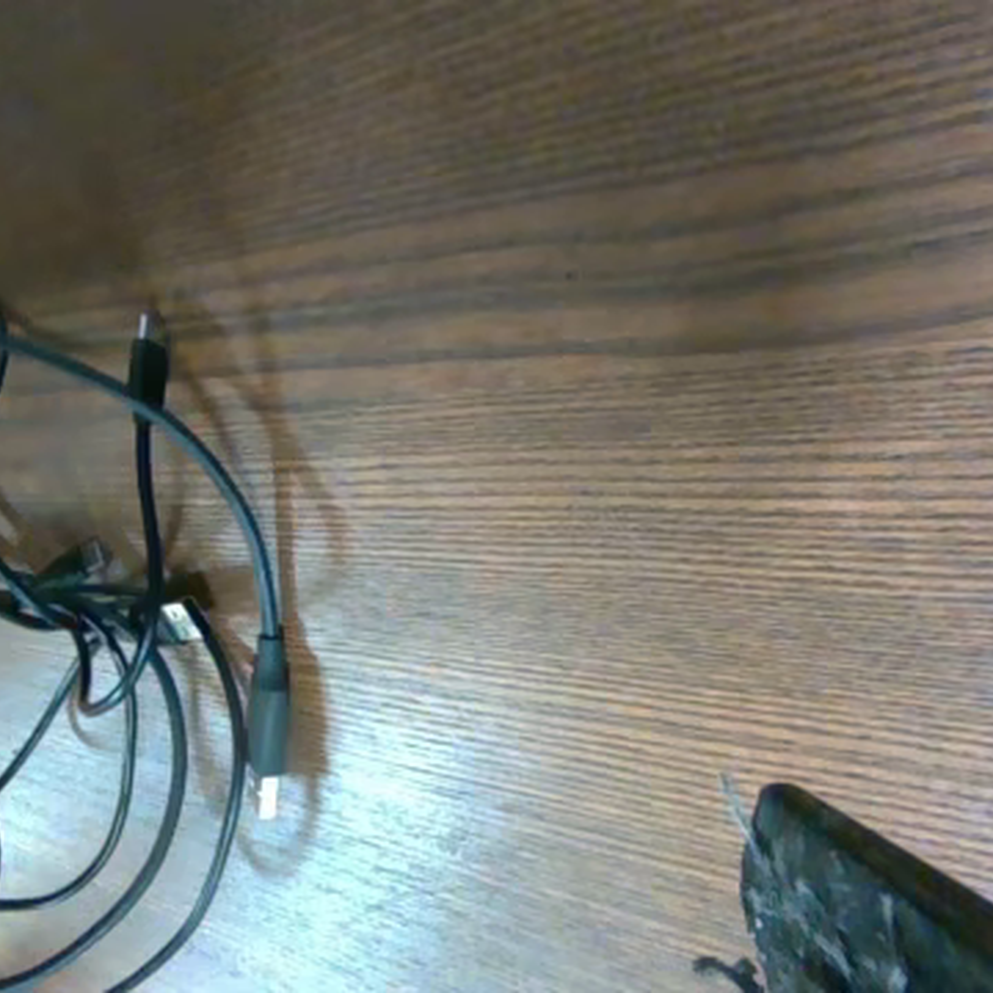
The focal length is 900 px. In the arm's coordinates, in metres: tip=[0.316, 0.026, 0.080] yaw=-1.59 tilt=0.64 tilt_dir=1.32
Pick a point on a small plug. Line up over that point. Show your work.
Small plug: at (266, 715)
Where the gripper would land: (672, 570)
Error right in the picture ≈ -0.101 m
Error up in the picture ≈ -0.065 m
Picture right, in the arm's axes = (cos(yaw), sin(yaw)) = (cos(-1.59), sin(-1.59)) = (-0.019, -1.000)
Picture up, in the arm's axes = (-sin(yaw), cos(yaw)) = (1.000, -0.019)
Move = error right × picture right + error up × picture up = -0.101 × (-0.019, -1.000) + (-0.065) × (1.000, -0.019) = (-0.063, 0.102) m
New position = tip + move = (0.316, 0.026) + (-0.063, 0.102) = (0.253, 0.128) m
Length of the move = √((-0.063)² + 0.102²) = 0.120 m
Lined up to begin with (within 0.02 m)? 0.120 ≥ 0.02, so no
